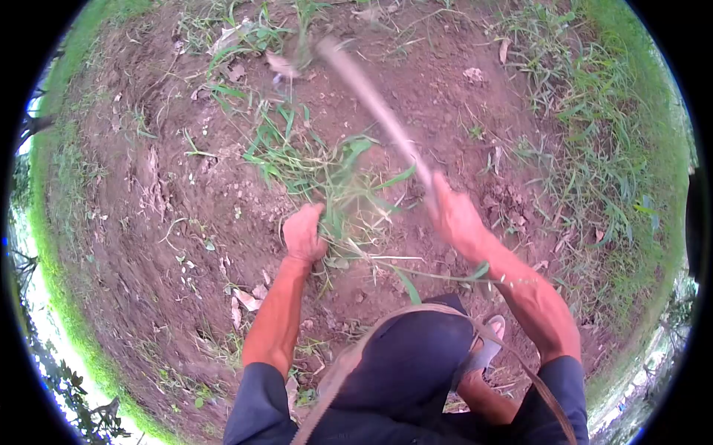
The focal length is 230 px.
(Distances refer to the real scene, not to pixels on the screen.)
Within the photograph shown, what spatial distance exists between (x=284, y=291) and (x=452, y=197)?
12.90 inches

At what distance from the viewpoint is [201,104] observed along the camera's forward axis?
1.418ft

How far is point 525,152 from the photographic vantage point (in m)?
0.434

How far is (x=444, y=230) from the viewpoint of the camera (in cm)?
34.9

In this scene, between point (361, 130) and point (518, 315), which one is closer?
point (518, 315)

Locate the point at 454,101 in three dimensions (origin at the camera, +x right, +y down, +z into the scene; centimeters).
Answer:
(21.5, -27.0, 41.4)

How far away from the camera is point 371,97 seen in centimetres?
41.1

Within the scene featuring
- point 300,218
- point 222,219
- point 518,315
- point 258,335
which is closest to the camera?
point 518,315

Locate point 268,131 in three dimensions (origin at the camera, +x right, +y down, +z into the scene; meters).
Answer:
(-0.194, -0.205, 0.448)

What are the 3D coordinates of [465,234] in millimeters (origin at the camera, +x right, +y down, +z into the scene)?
(167, 15, 324)

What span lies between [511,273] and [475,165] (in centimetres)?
28.1

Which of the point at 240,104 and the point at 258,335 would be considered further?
the point at 240,104

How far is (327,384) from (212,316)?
0.432 m

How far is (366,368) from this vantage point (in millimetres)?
331

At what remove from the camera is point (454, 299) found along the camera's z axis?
35.2 cm

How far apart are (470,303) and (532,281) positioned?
0.320 meters

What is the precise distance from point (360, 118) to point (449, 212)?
0.275m

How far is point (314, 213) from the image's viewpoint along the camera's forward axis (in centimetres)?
41.7

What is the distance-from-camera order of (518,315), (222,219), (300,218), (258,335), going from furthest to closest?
1. (222,219)
2. (300,218)
3. (258,335)
4. (518,315)

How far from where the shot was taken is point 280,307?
351 mm

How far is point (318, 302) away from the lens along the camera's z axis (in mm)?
534

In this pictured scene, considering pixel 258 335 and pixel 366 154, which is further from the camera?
pixel 366 154

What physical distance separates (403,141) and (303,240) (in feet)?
0.864
